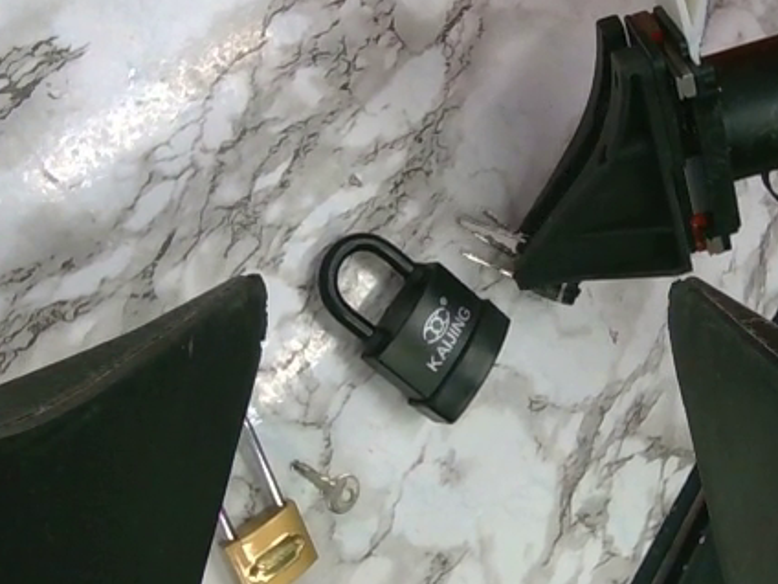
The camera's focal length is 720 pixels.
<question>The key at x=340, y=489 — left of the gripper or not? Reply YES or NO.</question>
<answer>YES</answer>
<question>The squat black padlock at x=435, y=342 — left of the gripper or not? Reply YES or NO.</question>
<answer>YES</answer>
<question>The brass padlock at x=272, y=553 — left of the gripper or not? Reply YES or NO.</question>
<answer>YES</answer>
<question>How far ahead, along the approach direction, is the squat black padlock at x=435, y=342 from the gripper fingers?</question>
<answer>In the gripper's forward direction, the gap from the tips to the squat black padlock at x=435, y=342 measures 7.0 cm.</answer>
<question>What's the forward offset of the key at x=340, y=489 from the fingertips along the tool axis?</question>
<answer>Measured along the approach axis, the fingertips are short of the key at x=340, y=489 by 2.0 cm.</answer>
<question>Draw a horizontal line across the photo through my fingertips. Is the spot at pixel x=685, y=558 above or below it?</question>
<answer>The spot at pixel x=685, y=558 appears below the fingertips in the photo.</answer>
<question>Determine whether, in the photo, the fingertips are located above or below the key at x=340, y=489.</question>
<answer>The fingertips appear above the key at x=340, y=489 in the photo.</answer>
